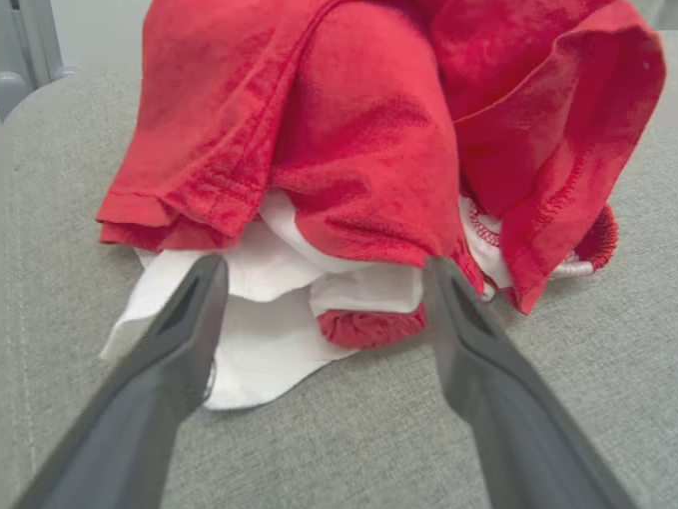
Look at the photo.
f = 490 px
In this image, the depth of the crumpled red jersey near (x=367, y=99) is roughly 15 cm.
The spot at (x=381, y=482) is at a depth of 16 cm.
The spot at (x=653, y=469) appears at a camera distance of 17 cm.
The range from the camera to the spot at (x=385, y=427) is 17 cm.
